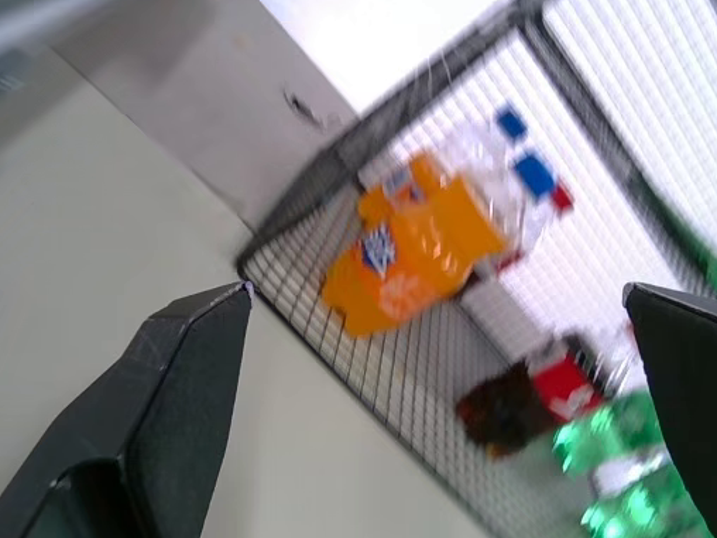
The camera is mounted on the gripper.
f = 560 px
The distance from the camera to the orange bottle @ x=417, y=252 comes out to 336 mm.
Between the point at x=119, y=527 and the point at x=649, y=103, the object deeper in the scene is the point at x=649, y=103.
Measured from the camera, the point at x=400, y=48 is 665 mm away.
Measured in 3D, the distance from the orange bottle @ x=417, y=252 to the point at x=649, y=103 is 431 mm.
